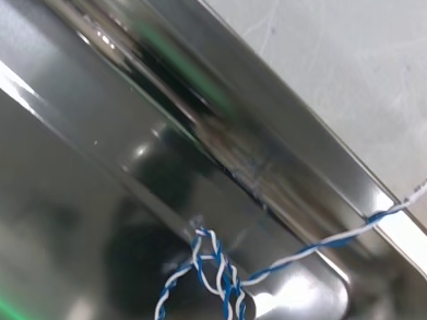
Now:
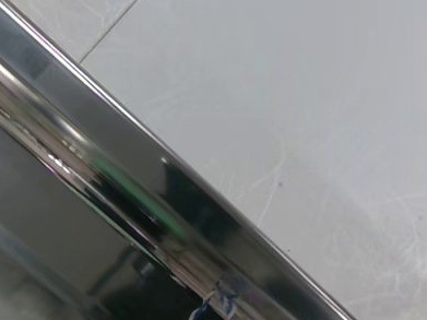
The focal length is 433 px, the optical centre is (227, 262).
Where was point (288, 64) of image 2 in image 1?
out of view
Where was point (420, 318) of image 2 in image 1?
[406, 168]
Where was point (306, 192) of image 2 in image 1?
[298, 40]
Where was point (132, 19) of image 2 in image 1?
out of view
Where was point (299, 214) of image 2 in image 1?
[292, 62]
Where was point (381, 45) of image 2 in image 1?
out of view
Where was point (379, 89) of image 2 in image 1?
out of view
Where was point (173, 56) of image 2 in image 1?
out of view
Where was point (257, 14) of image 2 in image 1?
out of view
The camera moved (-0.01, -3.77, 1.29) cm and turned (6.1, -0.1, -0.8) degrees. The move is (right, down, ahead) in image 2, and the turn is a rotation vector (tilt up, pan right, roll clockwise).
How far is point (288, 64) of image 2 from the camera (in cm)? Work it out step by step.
Same point in image 1: out of view, so can't triangulate
Depth ≈ 13.7 cm
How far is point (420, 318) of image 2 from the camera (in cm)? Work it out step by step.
Same point in image 1: (406, 168)
Lens distortion: small
Corrected for the turn = (406, 168) rotated by (-6.1, 0.1, 0.8) degrees = (405, 218)
Shift in y = 218 − 318 = -100 px
Pixels from centre = 218 − 262 = -44 px
Depth = (focal length × move down − pixels from centre × move ahead) / shift = (433 × (-3.77) − (-44) × 1.29) / (-100) = (-1632.41 − (-56.76)) / (-100) = -1575.65 / (-100) = 15.8 cm
